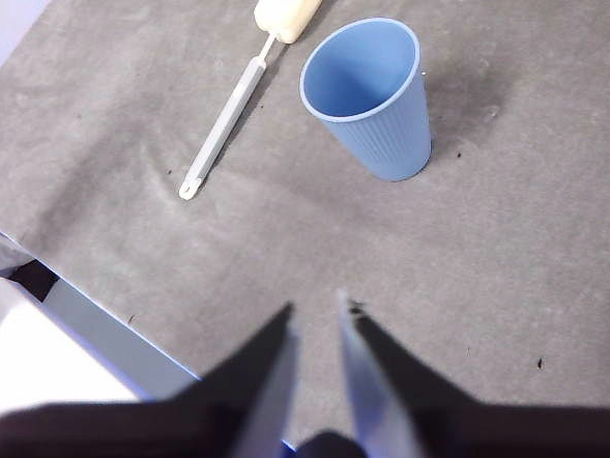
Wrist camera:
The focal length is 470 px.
1. Report the point-to-point distance between pixel (208, 110) and pixel (251, 346). (in millimeters)
My estimate is 454 millimetres.
2. hey which is further back, pixel (208, 110) or pixel (251, 346)
The farther one is pixel (208, 110).
3. Depth-wise, which is further back, pixel (335, 10) or pixel (580, 96)?
Pixel (335, 10) is the farther one.
4. Pixel (347, 289) is how far from the camera (millimeters)?
Close to 366 millimetres.
